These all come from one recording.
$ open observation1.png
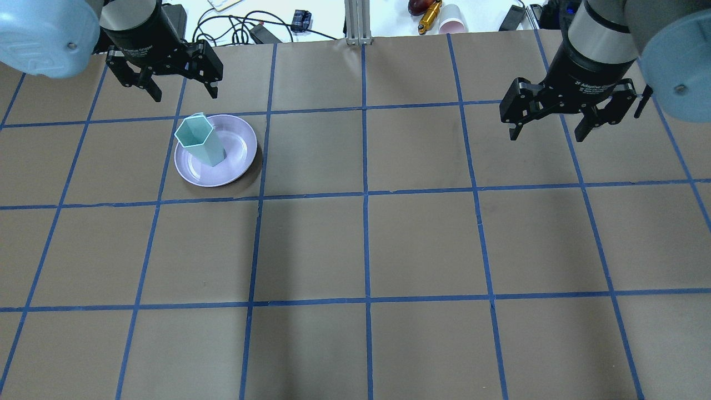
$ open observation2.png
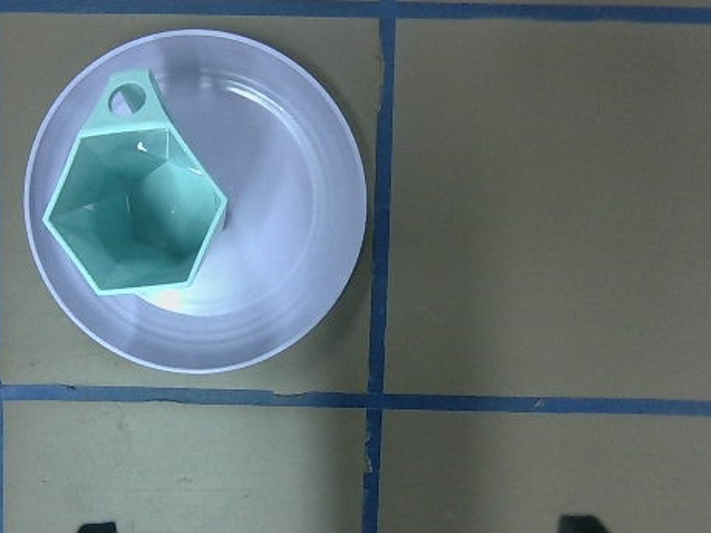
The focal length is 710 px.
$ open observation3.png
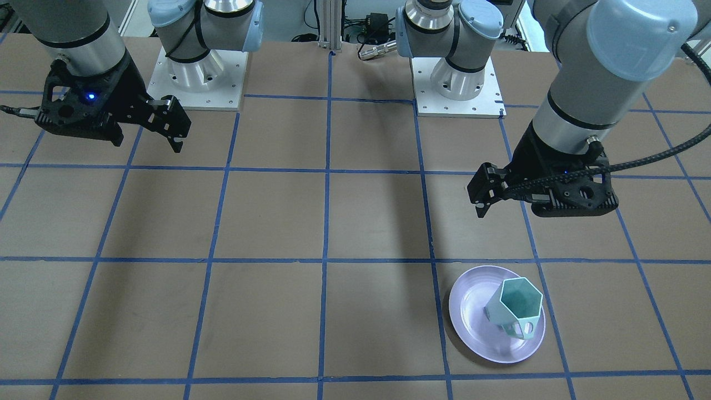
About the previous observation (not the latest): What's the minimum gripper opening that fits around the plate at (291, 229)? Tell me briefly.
Just about 20.5 centimeters.
